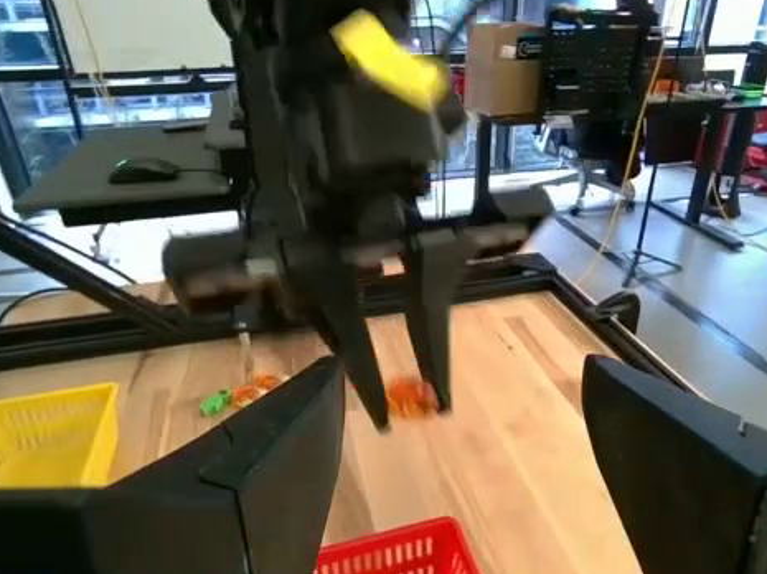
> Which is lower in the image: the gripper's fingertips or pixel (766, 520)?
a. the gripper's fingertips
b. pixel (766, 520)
b.
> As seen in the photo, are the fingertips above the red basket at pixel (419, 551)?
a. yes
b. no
a.
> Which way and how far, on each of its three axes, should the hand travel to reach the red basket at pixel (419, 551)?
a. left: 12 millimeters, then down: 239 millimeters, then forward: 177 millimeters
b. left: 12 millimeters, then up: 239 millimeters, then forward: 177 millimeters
a.
